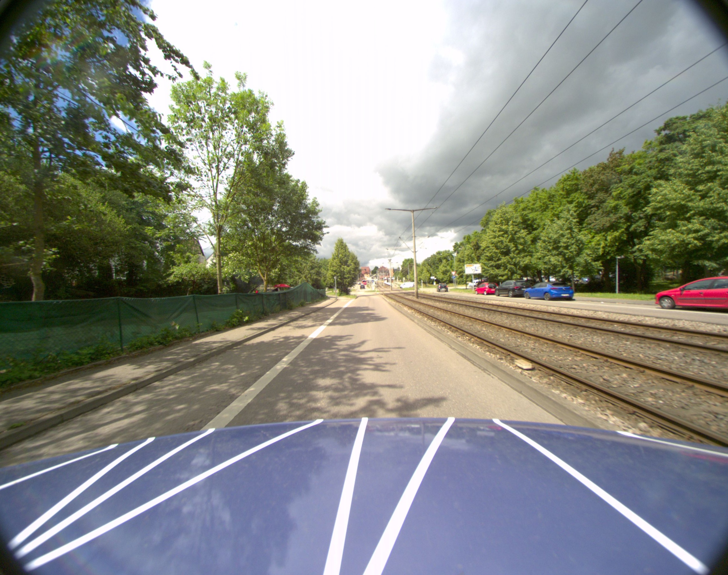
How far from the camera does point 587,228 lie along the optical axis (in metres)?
25.6

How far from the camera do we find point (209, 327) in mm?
9079

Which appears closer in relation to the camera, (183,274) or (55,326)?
(55,326)

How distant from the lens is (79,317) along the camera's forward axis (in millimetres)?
5104

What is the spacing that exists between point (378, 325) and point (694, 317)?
12.4 metres

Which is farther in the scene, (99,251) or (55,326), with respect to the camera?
(99,251)

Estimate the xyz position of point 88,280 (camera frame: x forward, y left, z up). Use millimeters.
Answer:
(21313, 23062, 810)

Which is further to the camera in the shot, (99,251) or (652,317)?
(99,251)

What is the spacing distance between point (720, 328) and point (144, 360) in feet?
52.8

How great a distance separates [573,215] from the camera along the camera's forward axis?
22.3m

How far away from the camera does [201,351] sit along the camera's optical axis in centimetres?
697

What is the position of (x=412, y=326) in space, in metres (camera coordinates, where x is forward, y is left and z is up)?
(10.73, -1.99, -1.50)

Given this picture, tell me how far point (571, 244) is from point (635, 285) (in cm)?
1582

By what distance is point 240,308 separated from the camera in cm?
1145

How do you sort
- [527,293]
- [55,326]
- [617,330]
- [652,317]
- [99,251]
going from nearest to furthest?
[55,326] → [617,330] → [652,317] → [99,251] → [527,293]

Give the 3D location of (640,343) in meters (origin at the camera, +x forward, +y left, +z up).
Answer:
(6.31, -6.79, -1.32)

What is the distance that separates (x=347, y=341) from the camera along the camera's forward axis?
8.06 meters

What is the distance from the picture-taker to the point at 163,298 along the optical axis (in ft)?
81.4

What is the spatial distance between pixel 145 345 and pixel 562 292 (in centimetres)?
2328

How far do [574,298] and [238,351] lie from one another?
2184 cm

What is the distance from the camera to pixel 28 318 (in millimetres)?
4377

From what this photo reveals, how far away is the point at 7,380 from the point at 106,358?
5.38 ft

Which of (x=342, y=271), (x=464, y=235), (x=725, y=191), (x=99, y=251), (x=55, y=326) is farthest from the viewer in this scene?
(x=464, y=235)
